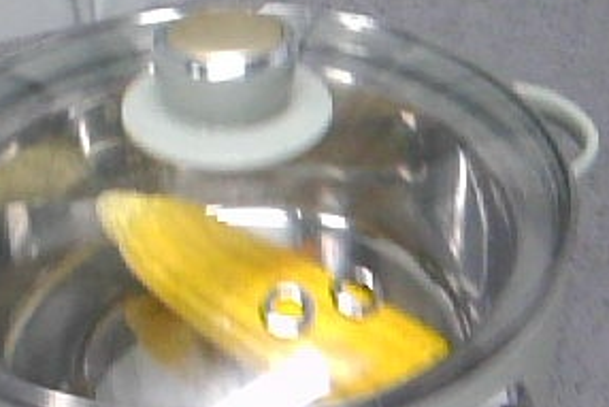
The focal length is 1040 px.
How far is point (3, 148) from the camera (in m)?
0.401
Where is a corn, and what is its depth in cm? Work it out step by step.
Pixel: (260, 299)
Endpoints: (233, 357), (286, 247)
Size in the image = √((286 - 233)² + (357 - 247)²) = 122 px
Physical size ≈ 4.8 cm
Distance from the camera = focal length · physical size / size in the image = 1040 · 4.8 / 122 = 40.9 cm
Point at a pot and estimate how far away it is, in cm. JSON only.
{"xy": [228, 261], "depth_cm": 39.9}
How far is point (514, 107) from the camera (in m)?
0.389
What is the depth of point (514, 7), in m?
0.747
